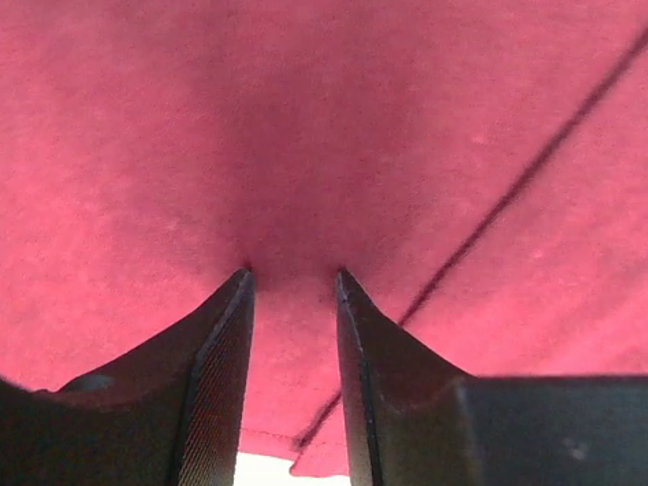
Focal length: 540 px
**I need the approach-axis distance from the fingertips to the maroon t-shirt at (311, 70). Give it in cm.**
Approximately 1.3 centimeters.

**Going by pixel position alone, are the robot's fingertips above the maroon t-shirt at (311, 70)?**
No.

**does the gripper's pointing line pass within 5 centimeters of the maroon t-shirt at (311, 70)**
no

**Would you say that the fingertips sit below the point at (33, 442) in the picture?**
No.

